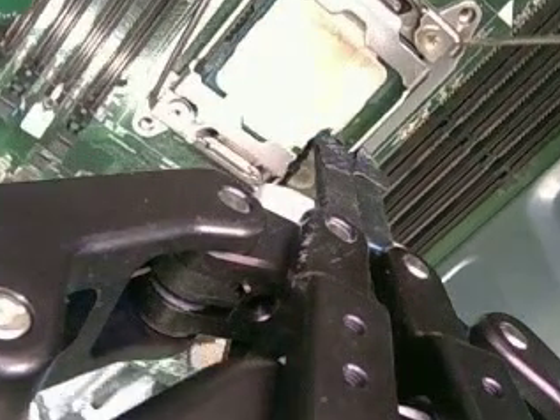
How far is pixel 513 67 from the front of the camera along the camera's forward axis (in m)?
0.23

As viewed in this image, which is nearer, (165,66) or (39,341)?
(39,341)

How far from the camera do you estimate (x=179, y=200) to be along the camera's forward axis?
0.344 ft

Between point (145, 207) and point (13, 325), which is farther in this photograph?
point (145, 207)

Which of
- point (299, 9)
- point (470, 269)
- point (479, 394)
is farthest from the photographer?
point (470, 269)

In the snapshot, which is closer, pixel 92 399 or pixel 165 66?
pixel 165 66

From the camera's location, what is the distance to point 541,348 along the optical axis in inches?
4.66

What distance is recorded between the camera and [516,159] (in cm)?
24.4

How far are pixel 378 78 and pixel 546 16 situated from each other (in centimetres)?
5.6

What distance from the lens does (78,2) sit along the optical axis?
213mm

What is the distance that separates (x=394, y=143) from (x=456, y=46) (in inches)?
1.50

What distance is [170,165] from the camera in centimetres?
24.5

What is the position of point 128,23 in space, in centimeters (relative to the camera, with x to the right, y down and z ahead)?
(-4.7, -5.7, 21.7)

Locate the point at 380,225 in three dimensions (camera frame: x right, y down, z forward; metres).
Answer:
(0.020, 0.003, 0.140)

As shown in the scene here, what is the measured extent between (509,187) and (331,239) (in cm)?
15.1

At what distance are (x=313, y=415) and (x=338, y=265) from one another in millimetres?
42

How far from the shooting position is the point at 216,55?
22.2 cm

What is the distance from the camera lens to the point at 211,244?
105mm

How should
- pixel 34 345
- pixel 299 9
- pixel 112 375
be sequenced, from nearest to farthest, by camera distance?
pixel 34 345
pixel 299 9
pixel 112 375

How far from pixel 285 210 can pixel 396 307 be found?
2.9cm

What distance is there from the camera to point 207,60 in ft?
0.73

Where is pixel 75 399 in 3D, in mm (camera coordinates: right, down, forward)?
(-95, 88, 322)

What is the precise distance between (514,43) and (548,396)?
0.14m
